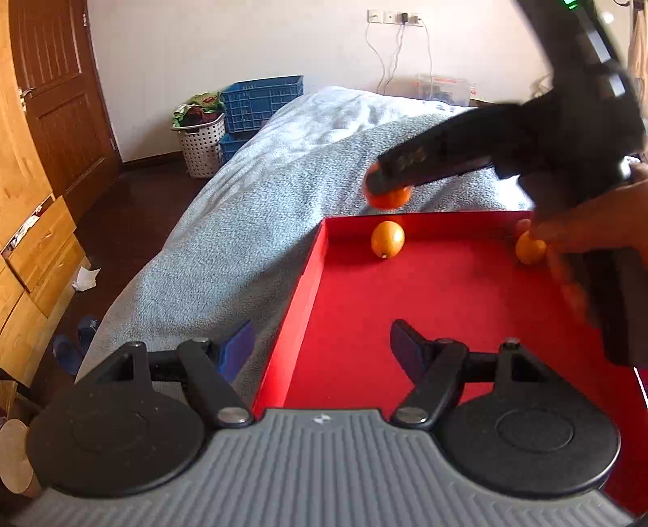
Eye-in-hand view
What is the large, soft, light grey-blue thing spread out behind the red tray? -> It is a blanket or cover spread over a bed.
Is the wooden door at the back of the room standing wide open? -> No
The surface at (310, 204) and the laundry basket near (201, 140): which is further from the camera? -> the laundry basket near (201, 140)
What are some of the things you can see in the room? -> Small orange fruits, red tray, bed, baskets, wooden door, slippers
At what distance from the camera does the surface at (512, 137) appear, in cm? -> 10.1 centimetres
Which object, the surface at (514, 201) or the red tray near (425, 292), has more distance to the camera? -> the surface at (514, 201)
